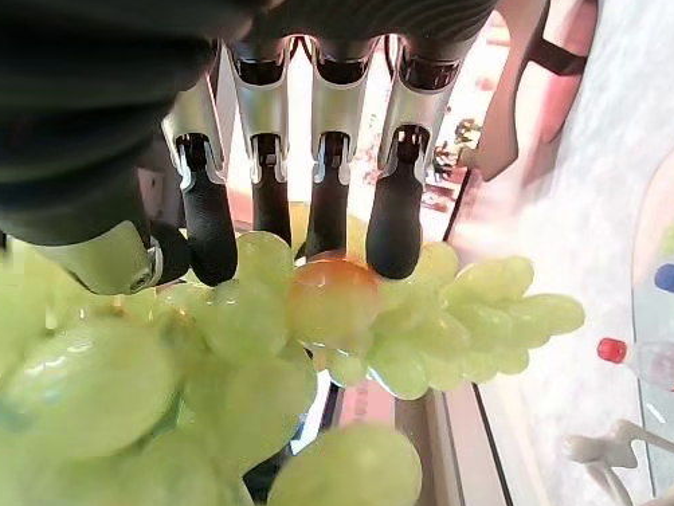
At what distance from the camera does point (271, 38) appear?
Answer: 0.075 metres.
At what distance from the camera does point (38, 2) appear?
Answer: 0.036 metres.
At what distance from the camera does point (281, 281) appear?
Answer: 0.091 metres.
